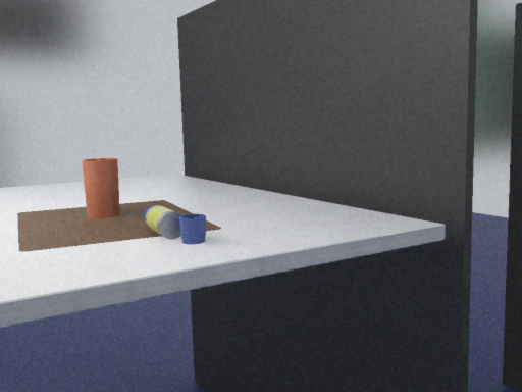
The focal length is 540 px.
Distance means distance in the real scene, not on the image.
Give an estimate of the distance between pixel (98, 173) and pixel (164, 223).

29 cm

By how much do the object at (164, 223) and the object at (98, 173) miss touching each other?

15 cm

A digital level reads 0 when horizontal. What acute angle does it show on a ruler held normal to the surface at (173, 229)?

0 degrees

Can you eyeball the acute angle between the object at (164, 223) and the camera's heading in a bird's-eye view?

27 degrees

